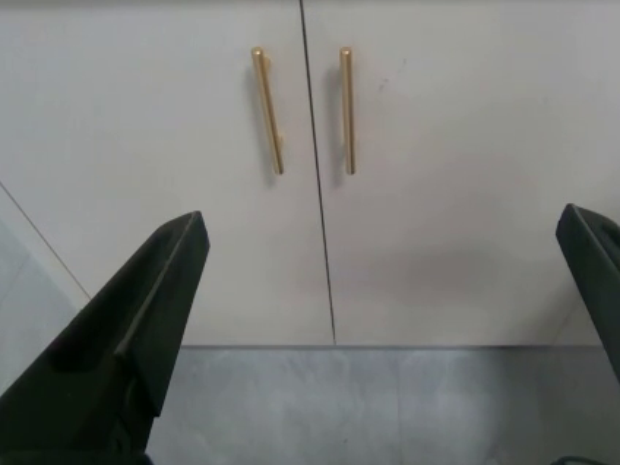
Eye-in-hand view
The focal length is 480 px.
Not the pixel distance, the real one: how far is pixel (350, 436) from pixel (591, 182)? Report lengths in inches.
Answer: Measured point to point, pixel (350, 436) and pixel (591, 182) are 23.4 in apart.
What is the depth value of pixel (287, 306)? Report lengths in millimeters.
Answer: Pixel (287, 306) sits 780 mm from the camera.
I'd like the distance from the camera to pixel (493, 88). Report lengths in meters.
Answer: The estimated depth of pixel (493, 88) from the camera is 0.467 m.
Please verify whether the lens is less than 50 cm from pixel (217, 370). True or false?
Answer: False.
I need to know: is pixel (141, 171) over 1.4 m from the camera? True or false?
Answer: False.
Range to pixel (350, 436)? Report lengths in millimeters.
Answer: The camera sees pixel (350, 436) at a depth of 858 mm.
